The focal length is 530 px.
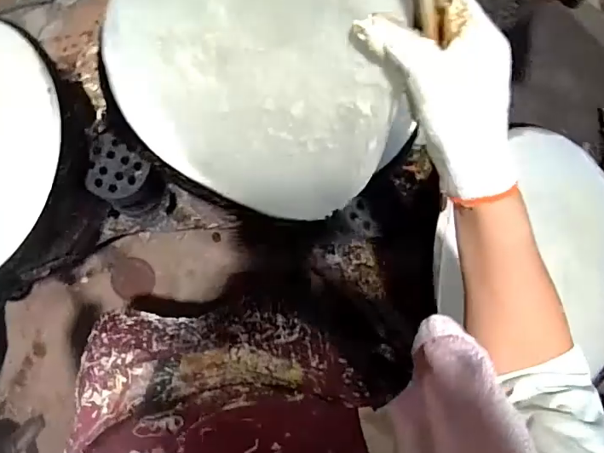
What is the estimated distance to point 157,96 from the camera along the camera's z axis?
557 millimetres

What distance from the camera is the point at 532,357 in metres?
0.357

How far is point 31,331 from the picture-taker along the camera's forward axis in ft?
4.027

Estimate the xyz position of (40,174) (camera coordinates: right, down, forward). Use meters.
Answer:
(-0.296, -0.070, 0.554)

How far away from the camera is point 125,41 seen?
544 mm

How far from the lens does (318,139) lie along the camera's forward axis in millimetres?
438

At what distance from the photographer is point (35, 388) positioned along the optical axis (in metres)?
1.228

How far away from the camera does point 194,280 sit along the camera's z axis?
1355 millimetres

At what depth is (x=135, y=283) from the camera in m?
1.312

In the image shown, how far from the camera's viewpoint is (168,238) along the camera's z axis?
134.6cm
